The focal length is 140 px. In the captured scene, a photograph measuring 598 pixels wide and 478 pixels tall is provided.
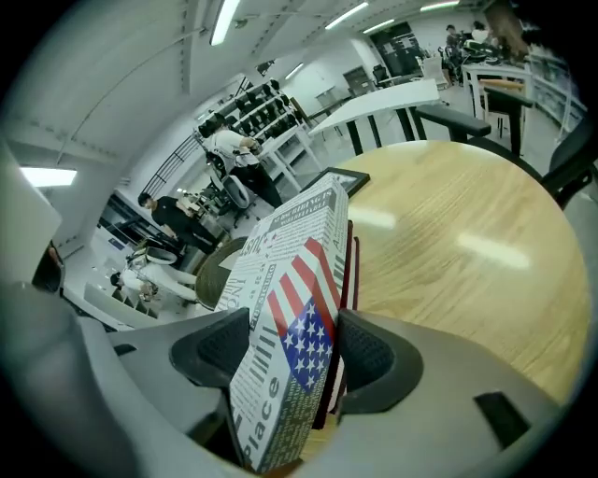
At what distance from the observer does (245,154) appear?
4.455ft

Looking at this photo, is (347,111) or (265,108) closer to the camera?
(347,111)

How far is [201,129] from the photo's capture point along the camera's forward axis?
1591mm

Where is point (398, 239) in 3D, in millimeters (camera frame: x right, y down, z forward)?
(144, 2, 175)

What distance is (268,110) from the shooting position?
2.021 meters

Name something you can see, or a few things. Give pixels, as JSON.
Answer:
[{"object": "dark red book", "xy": [351, 272]}]

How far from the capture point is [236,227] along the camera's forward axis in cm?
261.1

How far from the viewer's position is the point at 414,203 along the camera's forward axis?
0.183 meters

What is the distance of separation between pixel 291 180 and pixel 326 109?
5.287ft

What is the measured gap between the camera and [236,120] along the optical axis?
6.340 feet

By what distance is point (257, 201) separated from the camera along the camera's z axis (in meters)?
2.723

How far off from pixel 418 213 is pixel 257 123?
291.1 cm

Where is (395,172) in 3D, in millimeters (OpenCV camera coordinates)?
(204, -137, 240)

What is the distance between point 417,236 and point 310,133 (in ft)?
2.723

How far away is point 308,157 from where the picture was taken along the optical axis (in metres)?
2.482

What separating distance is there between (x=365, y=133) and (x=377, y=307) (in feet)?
8.650

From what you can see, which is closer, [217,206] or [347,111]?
[347,111]

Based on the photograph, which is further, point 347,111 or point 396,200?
point 347,111
